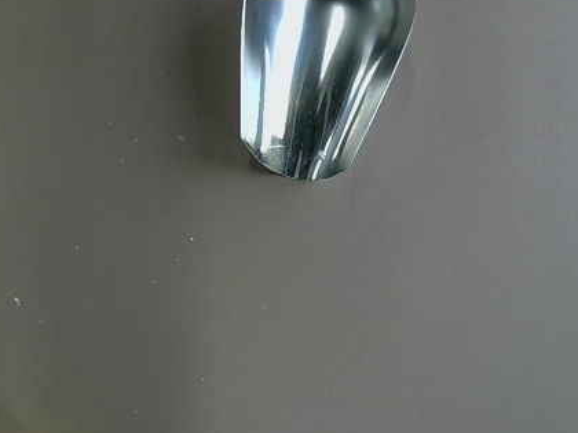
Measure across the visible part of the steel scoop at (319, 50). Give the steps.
Physical size: about 9.1 cm
Endpoints: (243, 48), (401, 54)
Apparent size = sqrt((401 - 243)^2 + (54 - 48)^2) = 158 px
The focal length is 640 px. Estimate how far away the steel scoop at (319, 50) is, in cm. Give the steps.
Distance = focal length * physical size / apparent size = 640 * 9.1 / 158 = 36.9 cm
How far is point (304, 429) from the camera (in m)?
0.393
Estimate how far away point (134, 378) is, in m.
0.391
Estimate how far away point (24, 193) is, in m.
0.390
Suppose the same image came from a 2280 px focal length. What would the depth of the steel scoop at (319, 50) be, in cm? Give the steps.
Distance = focal length * physical size / apparent size = 2280 * 9.1 / 158 = 131.3 cm
